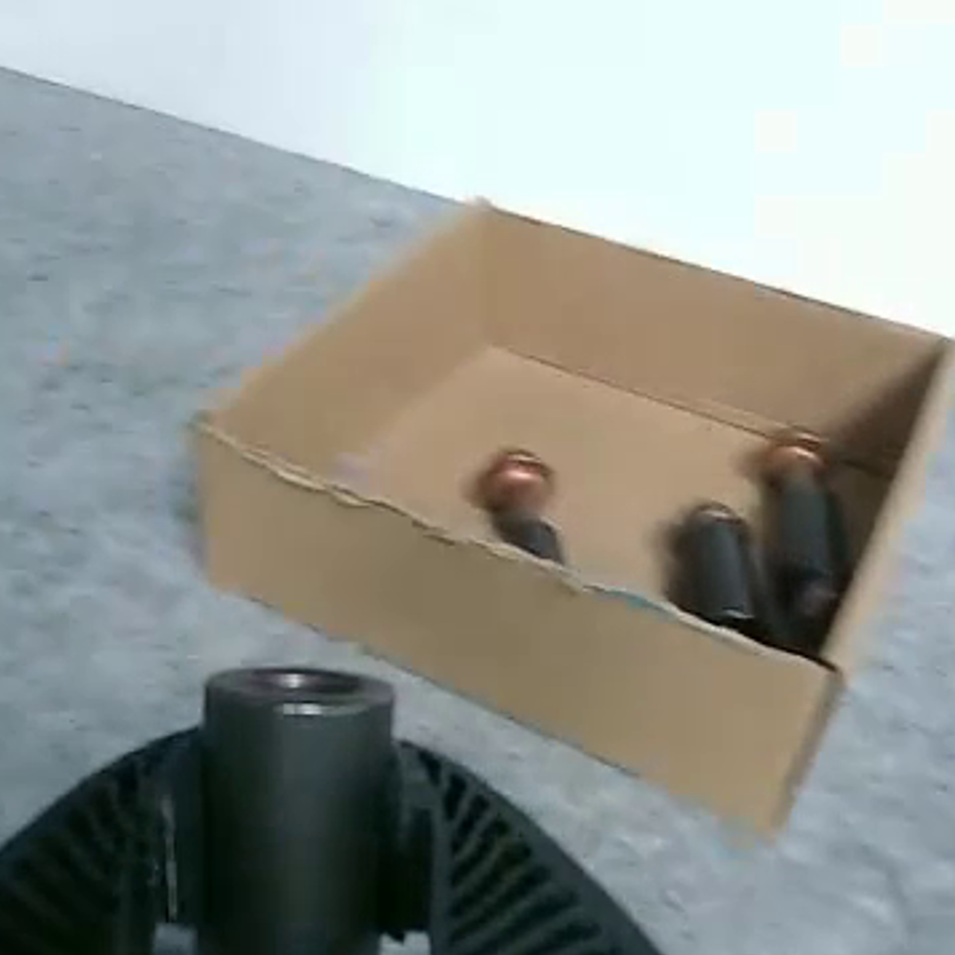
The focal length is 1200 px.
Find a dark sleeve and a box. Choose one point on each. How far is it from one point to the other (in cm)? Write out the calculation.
Dark sleeve: at (287, 846), depth ~ 11.5 cm
Box: at (354, 549), depth ~ 27.5 cm
Difference in the image plane ~ 2.7 cm
Depth difference = 27.5 - 11.5 = 16.0 cm
Total distance = sqrt(difference in the image plane**2 + depth difference**2) = sqrt(2.7**2 + 16.0**2) = 16.2 cm
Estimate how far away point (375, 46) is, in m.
0.494
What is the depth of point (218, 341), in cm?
40.7
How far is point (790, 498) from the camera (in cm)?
32.4
